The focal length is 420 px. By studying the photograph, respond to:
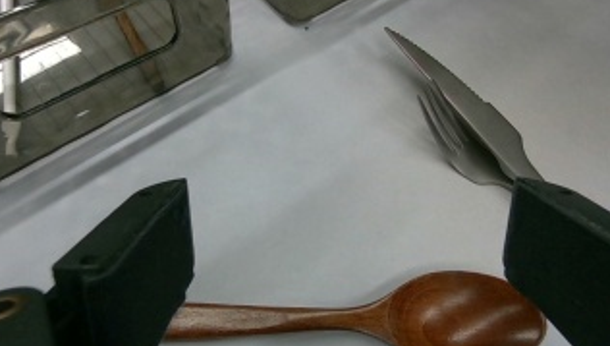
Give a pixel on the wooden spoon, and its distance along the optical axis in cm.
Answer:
(371,319), 17.5 cm

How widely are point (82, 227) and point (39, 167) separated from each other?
41 mm

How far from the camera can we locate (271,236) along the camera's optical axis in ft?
0.652

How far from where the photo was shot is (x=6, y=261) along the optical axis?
0.184 m

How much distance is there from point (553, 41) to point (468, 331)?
8.34 inches

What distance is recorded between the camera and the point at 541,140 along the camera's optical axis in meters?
0.237

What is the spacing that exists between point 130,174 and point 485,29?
239 millimetres

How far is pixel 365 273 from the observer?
0.635 feet

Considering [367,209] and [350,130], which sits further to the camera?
[350,130]

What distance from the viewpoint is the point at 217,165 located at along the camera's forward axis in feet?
0.705

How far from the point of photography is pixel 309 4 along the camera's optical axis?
0.255 metres

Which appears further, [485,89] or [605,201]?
[485,89]

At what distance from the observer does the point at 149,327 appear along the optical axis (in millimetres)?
79

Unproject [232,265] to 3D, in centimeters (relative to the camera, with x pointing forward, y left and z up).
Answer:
(19.1, 3.3, -4.2)

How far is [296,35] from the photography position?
26.1 cm

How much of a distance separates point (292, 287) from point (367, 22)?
0.177 meters

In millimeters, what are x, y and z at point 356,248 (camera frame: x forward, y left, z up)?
(199, -24, -36)

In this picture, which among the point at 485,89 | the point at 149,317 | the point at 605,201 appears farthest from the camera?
the point at 485,89
